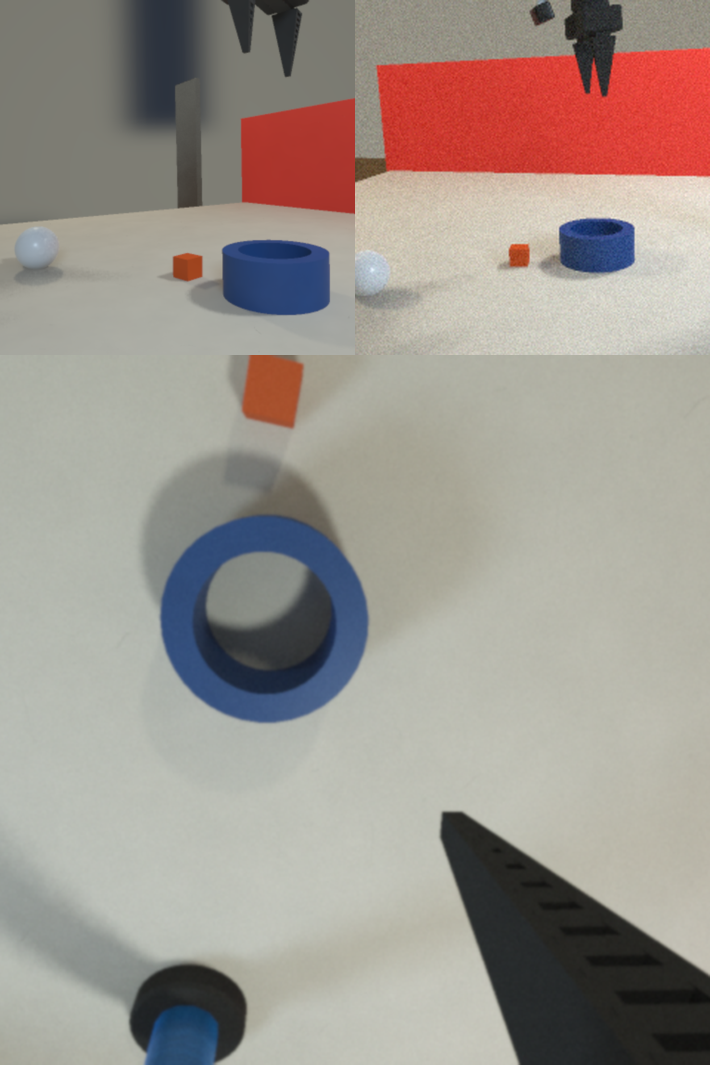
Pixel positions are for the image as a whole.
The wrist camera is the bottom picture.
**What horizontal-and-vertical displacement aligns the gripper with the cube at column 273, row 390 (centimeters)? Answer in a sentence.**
Translate 1.5 cm to the right and 12.3 cm up.

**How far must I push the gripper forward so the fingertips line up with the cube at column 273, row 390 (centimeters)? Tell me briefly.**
Around 21.0 cm forward.

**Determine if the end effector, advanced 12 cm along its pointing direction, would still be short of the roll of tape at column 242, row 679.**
yep

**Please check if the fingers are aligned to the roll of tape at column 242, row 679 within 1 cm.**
nope

